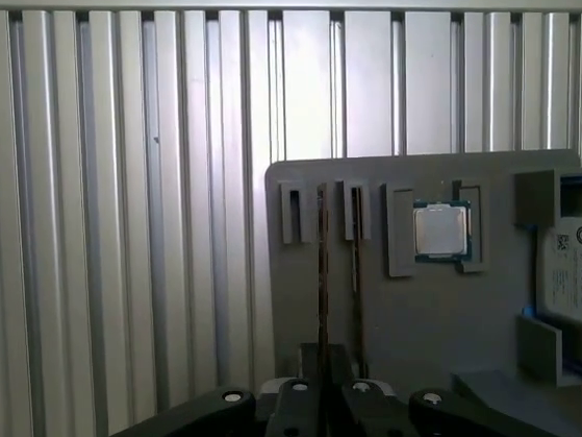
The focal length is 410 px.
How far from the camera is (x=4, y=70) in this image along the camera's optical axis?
25.3 cm

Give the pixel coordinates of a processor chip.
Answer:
(443, 232)

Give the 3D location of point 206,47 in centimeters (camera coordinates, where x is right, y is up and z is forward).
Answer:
(-5.3, 10.7, 26.0)

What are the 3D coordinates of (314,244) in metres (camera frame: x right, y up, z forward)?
(0.015, -0.016, 0.256)

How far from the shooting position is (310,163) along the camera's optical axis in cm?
25.6

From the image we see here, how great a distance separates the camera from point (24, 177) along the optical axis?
25.8 centimetres

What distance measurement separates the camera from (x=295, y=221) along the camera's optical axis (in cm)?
24.9

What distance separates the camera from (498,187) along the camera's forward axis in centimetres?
26.1

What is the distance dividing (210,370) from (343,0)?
0.251 m

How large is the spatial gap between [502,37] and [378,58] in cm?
8.3

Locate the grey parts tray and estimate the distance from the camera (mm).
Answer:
(416, 330), 262 mm

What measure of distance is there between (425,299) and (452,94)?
13.5 cm

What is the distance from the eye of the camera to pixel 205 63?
0.259 meters

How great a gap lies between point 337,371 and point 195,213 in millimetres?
164

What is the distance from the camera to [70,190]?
25.8cm

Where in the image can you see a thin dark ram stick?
(323, 288)

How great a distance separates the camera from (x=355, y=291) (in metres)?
0.257
